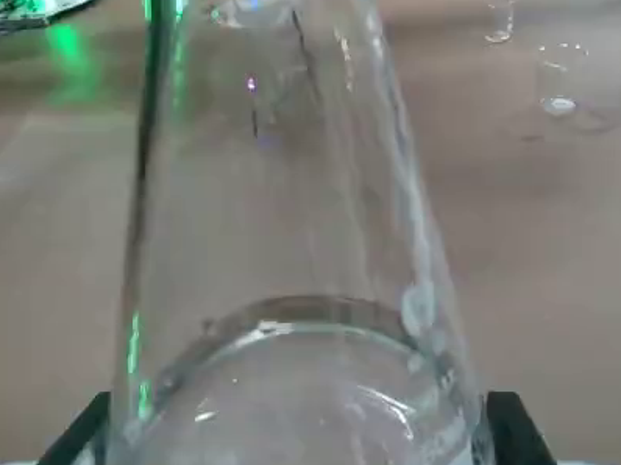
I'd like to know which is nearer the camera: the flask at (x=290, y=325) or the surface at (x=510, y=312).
Of the flask at (x=290, y=325) and the surface at (x=510, y=312), the shallower in depth is the flask at (x=290, y=325).
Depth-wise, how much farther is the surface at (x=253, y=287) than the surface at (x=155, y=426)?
In this image, the surface at (x=253, y=287) is behind the surface at (x=155, y=426) by roughly 13.2 cm.
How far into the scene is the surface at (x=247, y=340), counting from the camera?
The surface at (x=247, y=340) appears at a camera distance of 16.8 cm.
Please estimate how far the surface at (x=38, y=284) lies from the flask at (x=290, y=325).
Between the surface at (x=38, y=284) and the flask at (x=290, y=325), the distance is 42.3 cm.
